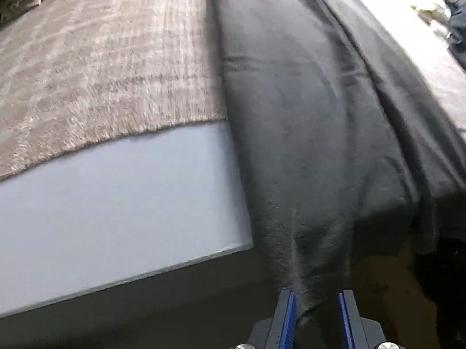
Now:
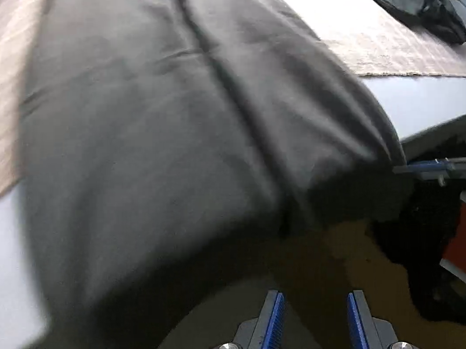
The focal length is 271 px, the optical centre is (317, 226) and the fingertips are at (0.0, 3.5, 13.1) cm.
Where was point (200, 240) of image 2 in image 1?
[376, 209]
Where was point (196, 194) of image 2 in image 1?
[375, 178]
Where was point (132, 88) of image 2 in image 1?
[329, 90]
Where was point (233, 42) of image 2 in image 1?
[388, 82]
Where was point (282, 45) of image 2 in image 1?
[416, 95]
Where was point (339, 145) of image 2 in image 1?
[450, 175]
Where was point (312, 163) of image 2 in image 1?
[437, 182]
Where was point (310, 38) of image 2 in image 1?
[431, 94]
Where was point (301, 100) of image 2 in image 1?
[430, 138]
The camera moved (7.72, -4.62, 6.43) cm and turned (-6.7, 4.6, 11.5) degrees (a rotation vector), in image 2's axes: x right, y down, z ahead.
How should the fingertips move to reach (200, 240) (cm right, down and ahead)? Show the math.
In image 1: (376, 209)
Lens distortion: small
Without the rotation = (376, 209) rotated by (6.7, -4.6, -11.5) degrees = (347, 168)
Shift in x = 347 - 200 = 147 px
Pixels from centre = 347 - 317 = 30 px
Depth = (focal length * move right - pixels from centre * move ahead) / shift = (271 * 7.72 - 30 * 6.43) / 147 = (2092.12 - 192.9) / 147 = 1899.22 / 147 = 12.9 cm
Right of the camera ~ -6.0 cm
Down from the camera ~ 0.7 cm
Offset = (right, down, depth) - fingertips = (-6.0, 0.7, 12.9) - (0.0, 3.5, 13.1) = (-6.0, -2.8, -0.2) cm
Between the fingers? no
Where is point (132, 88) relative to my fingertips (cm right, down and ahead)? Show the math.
In image 1: (329, 90)
Lens distortion: too large to triangulate
Estimated depth ~ 11.4 cm
Right of the camera ~ -10.7 cm
Down from the camera ~ -8.0 cm
Offset = (right, down, depth) - fingertips = (-10.7, -8.0, 11.4) - (0.0, 3.5, 13.1) = (-10.7, -11.5, -1.7) cm
Between the fingers? no
